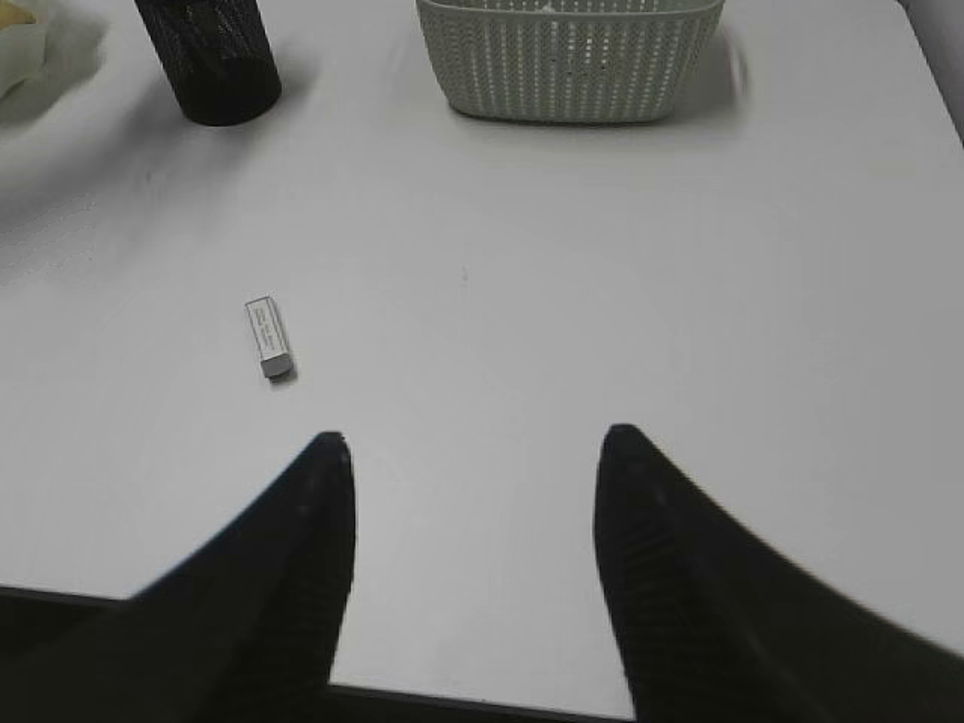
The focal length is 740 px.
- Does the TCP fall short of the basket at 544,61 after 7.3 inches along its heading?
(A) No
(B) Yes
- B
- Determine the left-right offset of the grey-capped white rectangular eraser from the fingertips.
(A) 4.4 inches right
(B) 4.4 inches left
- B
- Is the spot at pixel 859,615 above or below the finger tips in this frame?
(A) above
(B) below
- B
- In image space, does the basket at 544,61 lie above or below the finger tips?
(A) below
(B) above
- B
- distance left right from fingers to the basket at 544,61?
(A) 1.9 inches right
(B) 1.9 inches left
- A
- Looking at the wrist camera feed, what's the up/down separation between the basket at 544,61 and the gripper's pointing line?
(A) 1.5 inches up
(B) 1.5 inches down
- A
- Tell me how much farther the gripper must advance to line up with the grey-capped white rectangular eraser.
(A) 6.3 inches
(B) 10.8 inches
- B
